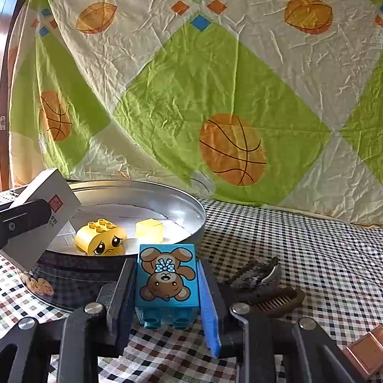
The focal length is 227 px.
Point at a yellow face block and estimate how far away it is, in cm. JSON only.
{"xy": [102, 237], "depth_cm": 26.6}
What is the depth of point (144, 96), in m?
0.50
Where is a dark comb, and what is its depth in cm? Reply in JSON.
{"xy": [273, 301], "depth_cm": 20.0}
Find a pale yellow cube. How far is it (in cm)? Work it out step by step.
Position in the image: (150, 229)
Edge pixels: (135, 231), (163, 231)
Apparent size = 163 - 135 = 28 px
Real size ≈ 3.9 cm
Distance = focal length × real size / apparent size = 227 × 3.9 / 28 = 31.6 cm
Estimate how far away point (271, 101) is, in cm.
41.3
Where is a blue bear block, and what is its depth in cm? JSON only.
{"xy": [166, 281], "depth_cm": 10.9}
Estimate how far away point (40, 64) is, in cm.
54.7
